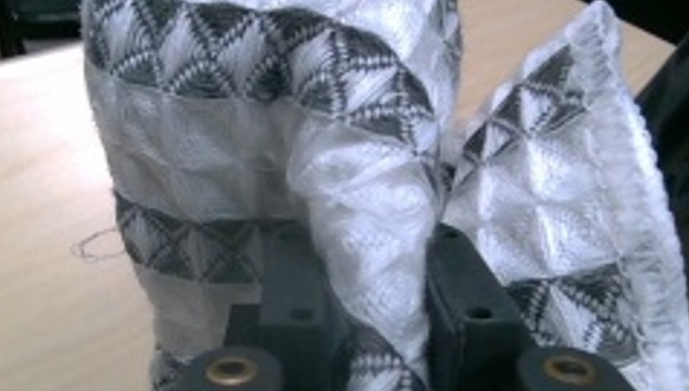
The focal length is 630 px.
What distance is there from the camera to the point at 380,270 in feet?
0.273

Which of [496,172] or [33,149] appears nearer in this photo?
[496,172]

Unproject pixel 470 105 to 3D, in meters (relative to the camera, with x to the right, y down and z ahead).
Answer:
(0.088, -0.063, 0.454)

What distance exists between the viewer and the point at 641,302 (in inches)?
3.94

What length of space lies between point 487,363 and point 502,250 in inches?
1.45

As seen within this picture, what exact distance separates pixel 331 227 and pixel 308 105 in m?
0.017

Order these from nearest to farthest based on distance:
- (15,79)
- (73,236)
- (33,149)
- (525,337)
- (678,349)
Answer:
1. (525,337)
2. (678,349)
3. (73,236)
4. (33,149)
5. (15,79)

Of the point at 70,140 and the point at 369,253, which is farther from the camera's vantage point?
the point at 70,140

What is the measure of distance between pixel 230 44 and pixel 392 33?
2.3 cm

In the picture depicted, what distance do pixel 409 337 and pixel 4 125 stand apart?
13.83 inches

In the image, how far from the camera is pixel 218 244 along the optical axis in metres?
0.107

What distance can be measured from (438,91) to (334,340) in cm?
3.9

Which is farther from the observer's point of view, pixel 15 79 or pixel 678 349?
pixel 15 79

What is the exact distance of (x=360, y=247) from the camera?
84 mm

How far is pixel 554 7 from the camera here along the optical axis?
2.004ft

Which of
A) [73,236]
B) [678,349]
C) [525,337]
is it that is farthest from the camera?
[73,236]

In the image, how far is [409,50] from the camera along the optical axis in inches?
3.60

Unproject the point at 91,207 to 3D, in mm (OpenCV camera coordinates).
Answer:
(-132, 6, 320)

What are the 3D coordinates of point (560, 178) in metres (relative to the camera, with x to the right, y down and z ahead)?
(0.036, -0.003, 0.108)

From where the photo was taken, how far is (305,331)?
7.5 cm

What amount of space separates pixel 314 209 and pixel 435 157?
0.062 ft

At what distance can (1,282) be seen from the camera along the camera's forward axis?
275 millimetres

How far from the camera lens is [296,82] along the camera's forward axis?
0.294ft
